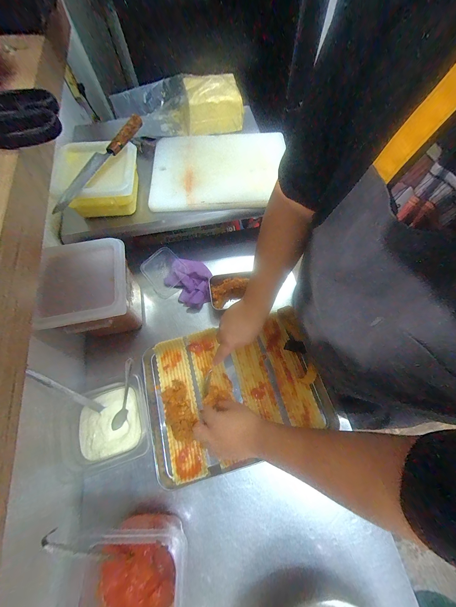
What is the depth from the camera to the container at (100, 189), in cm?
58.4
